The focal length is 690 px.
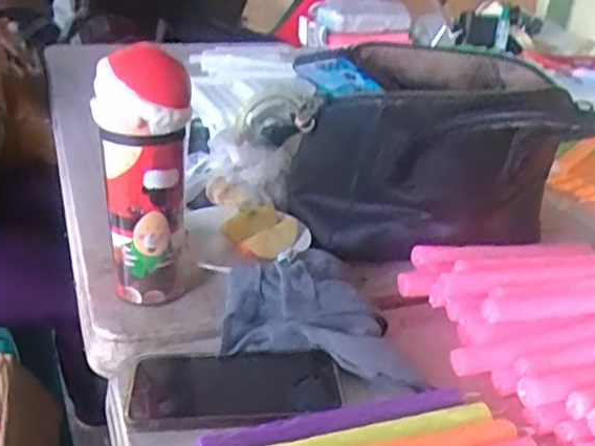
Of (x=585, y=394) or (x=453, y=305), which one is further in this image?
(x=453, y=305)

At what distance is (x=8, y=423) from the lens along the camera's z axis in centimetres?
83.3

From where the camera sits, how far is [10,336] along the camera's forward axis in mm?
1064

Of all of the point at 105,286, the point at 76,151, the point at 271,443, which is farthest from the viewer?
the point at 76,151

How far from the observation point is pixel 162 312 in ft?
2.064

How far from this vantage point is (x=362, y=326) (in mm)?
579

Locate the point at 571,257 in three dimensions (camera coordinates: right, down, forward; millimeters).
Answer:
(259, 32, 650)

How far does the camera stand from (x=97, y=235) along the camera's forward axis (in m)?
0.732

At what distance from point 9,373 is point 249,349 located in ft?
1.435

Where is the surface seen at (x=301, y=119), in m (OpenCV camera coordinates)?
(0.004, -0.103, 0.691)

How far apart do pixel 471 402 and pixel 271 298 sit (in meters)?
0.200

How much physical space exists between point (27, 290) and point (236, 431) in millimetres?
667

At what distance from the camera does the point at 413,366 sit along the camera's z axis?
0.556 metres

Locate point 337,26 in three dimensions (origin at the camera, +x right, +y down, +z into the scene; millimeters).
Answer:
(98, -478, 1679)

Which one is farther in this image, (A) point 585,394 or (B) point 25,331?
(B) point 25,331

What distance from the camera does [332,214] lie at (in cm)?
73.6

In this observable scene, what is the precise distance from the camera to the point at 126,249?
2.009 ft

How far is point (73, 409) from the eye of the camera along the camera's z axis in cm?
132.2

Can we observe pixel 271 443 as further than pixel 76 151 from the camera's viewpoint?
No

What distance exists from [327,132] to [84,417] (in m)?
0.904

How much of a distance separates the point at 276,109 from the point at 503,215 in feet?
0.959

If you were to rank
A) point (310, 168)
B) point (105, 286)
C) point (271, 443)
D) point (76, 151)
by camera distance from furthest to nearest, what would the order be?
point (76, 151) > point (310, 168) > point (105, 286) > point (271, 443)

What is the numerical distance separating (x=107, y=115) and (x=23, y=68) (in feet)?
2.407
